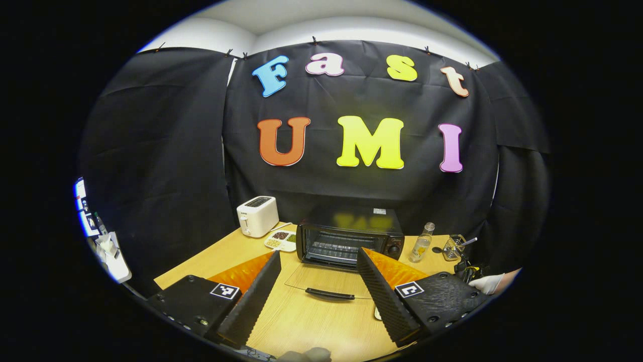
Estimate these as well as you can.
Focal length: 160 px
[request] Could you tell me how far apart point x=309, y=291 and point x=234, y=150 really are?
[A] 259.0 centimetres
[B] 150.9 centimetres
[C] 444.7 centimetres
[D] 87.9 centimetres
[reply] D
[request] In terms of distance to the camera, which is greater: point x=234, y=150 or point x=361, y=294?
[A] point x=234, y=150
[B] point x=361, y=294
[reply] A
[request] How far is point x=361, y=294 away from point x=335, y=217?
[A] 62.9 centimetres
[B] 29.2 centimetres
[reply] B
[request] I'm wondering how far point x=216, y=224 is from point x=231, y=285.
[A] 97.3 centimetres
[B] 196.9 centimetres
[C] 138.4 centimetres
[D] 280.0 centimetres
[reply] A
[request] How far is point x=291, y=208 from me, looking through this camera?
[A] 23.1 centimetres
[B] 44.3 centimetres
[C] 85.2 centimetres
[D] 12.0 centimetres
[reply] C
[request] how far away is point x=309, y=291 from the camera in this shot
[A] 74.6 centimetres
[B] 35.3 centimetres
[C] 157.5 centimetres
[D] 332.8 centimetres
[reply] B
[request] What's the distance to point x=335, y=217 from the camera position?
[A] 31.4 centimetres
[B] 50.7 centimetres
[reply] B
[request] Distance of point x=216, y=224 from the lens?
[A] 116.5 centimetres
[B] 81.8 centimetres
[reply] B
